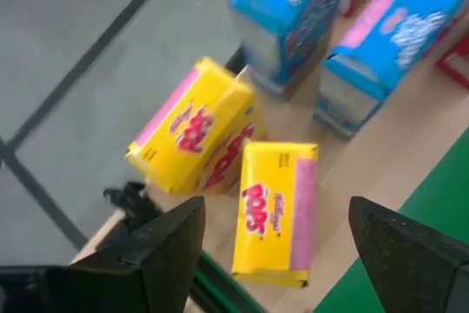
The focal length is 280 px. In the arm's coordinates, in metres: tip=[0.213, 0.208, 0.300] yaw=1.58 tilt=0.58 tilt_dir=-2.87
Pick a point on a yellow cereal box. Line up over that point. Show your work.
Yellow cereal box: pixel (272, 260)
Where the gripper would land: (283, 210)
Offset right in the image: about -0.006 m
Offset up in the image: about -0.024 m
Image right, in the arm's axes = (cos(yaw), sin(yaw)) = (cos(1.58), sin(1.58)) = (-0.009, 1.000)
Image up, in the arm's axes = (-sin(yaw), cos(yaw)) = (-1.000, -0.009)
Move = offset right * image right + offset up * image up = -0.006 * (-0.009, 1.000) + (-0.024) * (-1.000, -0.009) = (0.024, -0.006) m
New position = tip + move = (0.213, 0.208) + (0.024, -0.006) = (0.237, 0.202) m
Distance to move = sqrt(0.024^2 + (-0.006)^2) = 0.025 m
Already lined up (within 0.02 m)? 0.025 >= 0.02, so no
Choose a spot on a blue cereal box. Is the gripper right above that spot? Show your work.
Blue cereal box: pixel (398, 27)
Where the gripper would land: (283, 210)
Offset right in the image: about 0.062 m
Offset up in the image: about 0.092 m
Image right, in the arm's axes = (cos(yaw), sin(yaw)) = (cos(1.58), sin(1.58)) = (-0.009, 1.000)
Image up, in the arm's axes = (-sin(yaw), cos(yaw)) = (-1.000, -0.009)
Move = offset right * image right + offset up * image up = 0.062 * (-0.009, 1.000) + 0.092 * (-1.000, -0.009) = (-0.093, 0.061) m
New position = tip + move = (0.213, 0.208) + (-0.093, 0.061) = (0.120, 0.269) m
Distance to move = sqrt((-0.093)^2 + 0.061^2) = 0.111 m
Lined up (within 0.02 m)? 0.111 >= 0.02, so no
